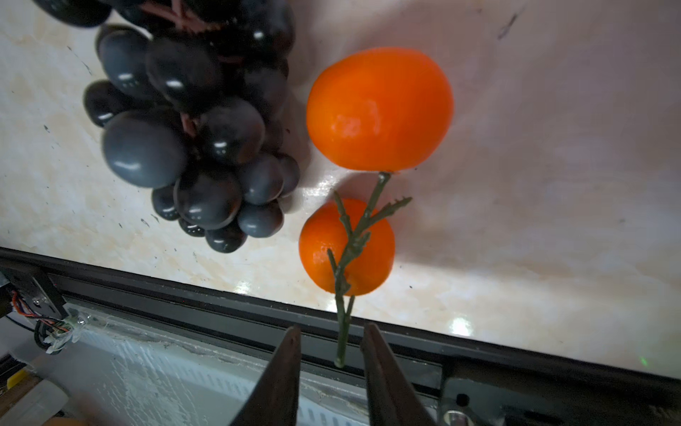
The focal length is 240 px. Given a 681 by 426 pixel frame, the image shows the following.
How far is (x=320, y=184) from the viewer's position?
0.388 feet

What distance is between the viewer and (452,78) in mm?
85

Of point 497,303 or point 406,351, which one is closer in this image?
point 497,303

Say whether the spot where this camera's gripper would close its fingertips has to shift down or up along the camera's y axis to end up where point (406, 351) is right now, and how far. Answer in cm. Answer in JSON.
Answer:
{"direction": "down", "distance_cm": 3.2}

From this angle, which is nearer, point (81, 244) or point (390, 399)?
point (390, 399)

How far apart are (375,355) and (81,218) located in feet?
0.861

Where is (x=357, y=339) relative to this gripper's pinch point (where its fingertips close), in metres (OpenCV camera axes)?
(0.016, 0.030, 0.058)

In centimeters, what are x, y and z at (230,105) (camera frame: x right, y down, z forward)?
(-2.8, -2.5, 6.5)

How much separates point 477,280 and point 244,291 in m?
0.148

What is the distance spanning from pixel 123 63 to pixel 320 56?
0.212 ft

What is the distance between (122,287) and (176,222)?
0.436 ft

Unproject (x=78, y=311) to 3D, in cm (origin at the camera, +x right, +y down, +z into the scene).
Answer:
(-29.5, 11.7, 27.8)

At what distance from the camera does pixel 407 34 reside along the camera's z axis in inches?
3.32

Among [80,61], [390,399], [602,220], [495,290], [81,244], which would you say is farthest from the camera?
[81,244]

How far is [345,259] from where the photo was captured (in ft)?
0.275

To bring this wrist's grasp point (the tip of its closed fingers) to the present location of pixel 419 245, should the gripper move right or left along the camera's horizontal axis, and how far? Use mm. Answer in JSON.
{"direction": "right", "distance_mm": 41}

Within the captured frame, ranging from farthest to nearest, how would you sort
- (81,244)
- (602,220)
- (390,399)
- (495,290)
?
(81,244)
(495,290)
(602,220)
(390,399)

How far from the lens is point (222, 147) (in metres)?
0.066

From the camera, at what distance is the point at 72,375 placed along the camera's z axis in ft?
1.365

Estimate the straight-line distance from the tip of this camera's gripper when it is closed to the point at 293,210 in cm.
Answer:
6.3

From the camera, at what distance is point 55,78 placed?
0.148 m

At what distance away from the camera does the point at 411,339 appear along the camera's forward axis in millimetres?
138

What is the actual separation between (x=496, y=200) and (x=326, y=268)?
0.074m

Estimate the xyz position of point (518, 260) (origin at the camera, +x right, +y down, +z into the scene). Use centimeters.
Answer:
(8.1, 2.2, 10.3)

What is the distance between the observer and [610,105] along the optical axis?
0.076 metres

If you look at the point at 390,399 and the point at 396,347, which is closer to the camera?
the point at 390,399

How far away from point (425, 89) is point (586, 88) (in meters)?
0.060
